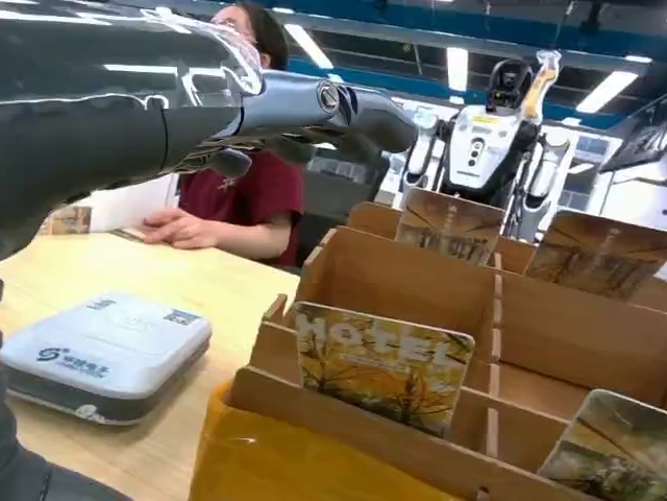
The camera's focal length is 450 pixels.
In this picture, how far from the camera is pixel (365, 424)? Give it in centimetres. 15.2
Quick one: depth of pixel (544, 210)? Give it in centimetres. 195.0
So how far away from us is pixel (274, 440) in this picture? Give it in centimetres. 15.6
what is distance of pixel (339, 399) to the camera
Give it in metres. 0.159
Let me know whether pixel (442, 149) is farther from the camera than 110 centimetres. Yes
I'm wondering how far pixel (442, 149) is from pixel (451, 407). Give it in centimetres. 210.6
